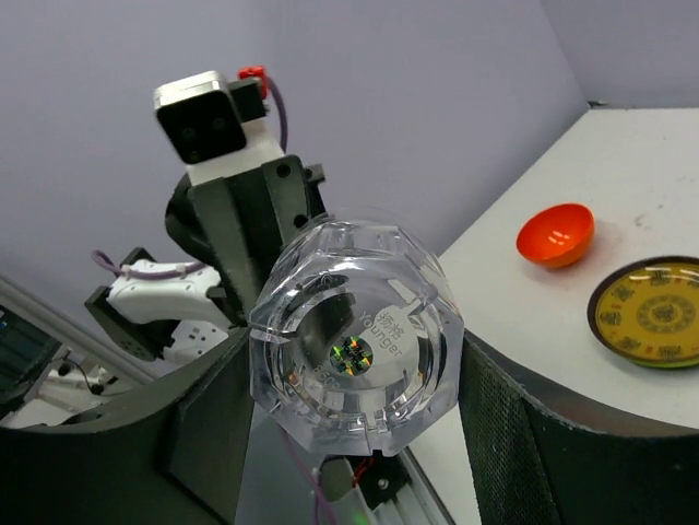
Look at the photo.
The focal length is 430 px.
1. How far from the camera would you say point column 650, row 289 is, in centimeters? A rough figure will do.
Roughly 51cm from the viewpoint.
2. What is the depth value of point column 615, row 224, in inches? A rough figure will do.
Point column 615, row 224 sits about 25in away.
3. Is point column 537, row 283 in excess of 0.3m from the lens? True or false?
True
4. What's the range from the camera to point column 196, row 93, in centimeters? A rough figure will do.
23cm, roughly.
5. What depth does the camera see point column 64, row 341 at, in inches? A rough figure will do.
Roughly 29in.
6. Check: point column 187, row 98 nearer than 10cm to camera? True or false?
False
